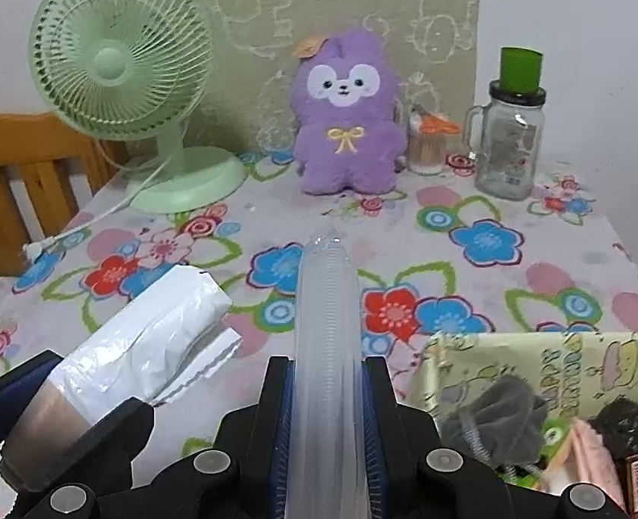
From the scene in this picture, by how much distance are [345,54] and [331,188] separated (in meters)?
0.183

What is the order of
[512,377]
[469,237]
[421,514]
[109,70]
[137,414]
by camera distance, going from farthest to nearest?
[469,237] > [109,70] > [512,377] > [137,414] > [421,514]

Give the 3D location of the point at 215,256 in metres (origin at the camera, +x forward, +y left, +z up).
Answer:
(0.494, 0.111, 0.004)

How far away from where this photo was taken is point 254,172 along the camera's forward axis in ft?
2.140

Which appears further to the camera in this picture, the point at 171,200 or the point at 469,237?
the point at 171,200

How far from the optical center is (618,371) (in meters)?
0.244

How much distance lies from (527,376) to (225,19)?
597 mm

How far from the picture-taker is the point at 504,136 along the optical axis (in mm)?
517

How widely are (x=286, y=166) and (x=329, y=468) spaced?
1.941 ft

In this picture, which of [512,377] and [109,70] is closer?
[512,377]

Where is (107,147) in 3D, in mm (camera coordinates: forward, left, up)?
(687, 344, 180)

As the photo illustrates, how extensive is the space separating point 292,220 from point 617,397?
0.393 metres

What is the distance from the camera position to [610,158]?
648 millimetres

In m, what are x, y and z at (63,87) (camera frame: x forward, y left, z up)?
(0.439, 0.286, 0.191)

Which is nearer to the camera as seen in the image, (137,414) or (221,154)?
(137,414)

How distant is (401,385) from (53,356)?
268 mm

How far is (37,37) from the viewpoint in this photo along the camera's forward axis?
1.319ft

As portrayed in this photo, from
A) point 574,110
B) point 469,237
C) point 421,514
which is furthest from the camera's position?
point 574,110

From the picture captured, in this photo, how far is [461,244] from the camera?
1.597ft

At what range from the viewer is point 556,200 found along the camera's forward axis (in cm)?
55.2

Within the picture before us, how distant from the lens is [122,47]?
0.407 metres

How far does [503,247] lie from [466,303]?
0.108 m

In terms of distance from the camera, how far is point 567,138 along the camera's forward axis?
2.104 ft
